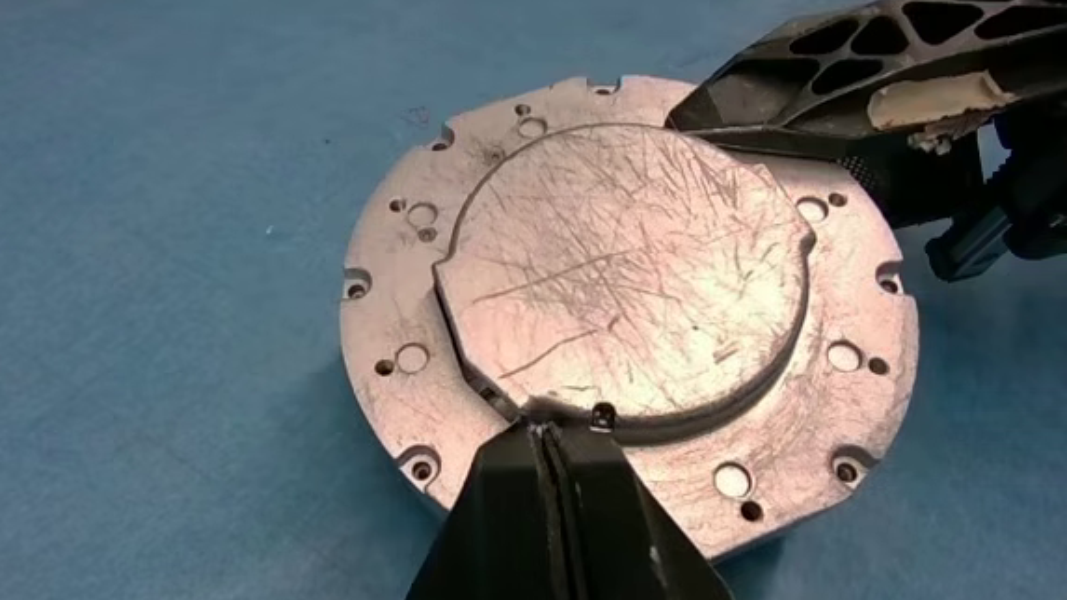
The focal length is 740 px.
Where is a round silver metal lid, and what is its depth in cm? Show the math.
Location: (568, 258)
Edge pixels: (347, 256), (915, 357)
Size in the image = √((915 - 347)² + (357 - 256)²) = 577 px
Physical size ≈ 9.0 cm
Distance from the camera = focal length × physical size / size in the image = 740 × 9.0 / 577 = 11.5 cm
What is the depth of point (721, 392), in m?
0.103
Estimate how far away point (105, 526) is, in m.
0.128
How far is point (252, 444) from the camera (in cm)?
14.0
